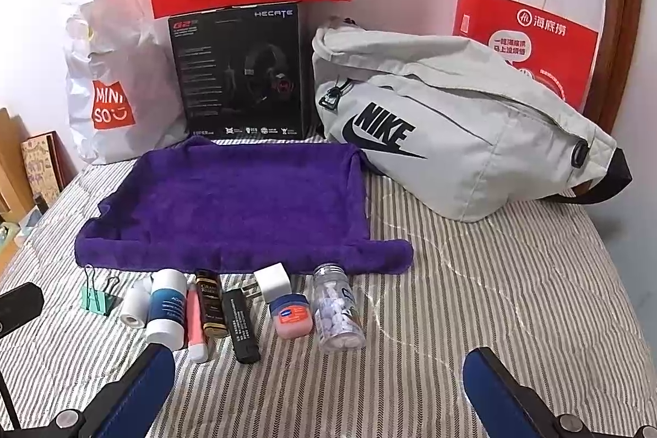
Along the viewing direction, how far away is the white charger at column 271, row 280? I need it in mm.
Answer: The camera is 313 millimetres from the white charger at column 271, row 280.
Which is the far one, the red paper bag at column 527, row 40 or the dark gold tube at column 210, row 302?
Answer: The red paper bag is more distant.
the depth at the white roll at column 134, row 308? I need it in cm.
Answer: It's about 29 centimetres away.
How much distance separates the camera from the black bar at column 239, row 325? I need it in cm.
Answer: It's about 29 centimetres away.
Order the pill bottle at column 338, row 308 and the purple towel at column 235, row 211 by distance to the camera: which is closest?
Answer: The pill bottle is the nearer one.
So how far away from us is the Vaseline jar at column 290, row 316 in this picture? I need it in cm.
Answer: It's about 29 centimetres away.
